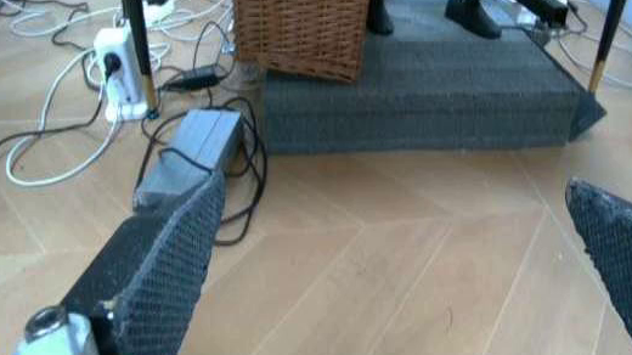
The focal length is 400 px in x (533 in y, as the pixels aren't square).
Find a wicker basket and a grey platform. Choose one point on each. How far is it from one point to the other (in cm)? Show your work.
Wicker basket: at (300, 16), depth ~ 87.2 cm
Grey platform: at (438, 86), depth ~ 96.1 cm
Difference in the image plane ~ 33.9 cm
Depth difference = 96.1 - 87.2 = 8.9 cm
Straight-line distance = sqrt(difference in the image plane**2 + depth difference**2) = sqrt(33.9**2 + 8.9**2) = 35.0 cm
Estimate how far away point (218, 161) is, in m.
0.847
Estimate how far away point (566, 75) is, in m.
1.034
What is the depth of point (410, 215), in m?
0.827
